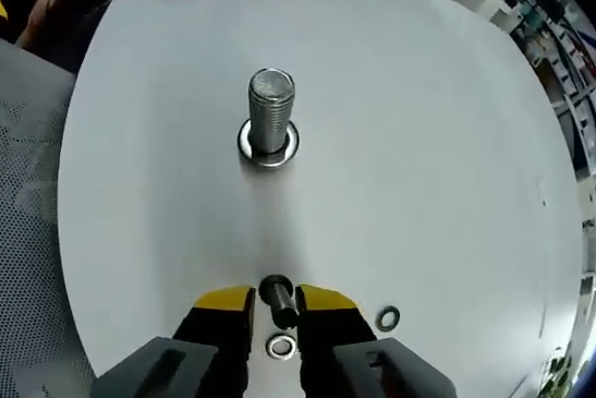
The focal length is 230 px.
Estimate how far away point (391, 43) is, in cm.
19.8
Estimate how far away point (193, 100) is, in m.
0.166
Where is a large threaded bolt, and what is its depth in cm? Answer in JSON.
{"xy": [271, 87], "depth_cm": 8.7}
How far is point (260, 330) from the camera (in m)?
0.128
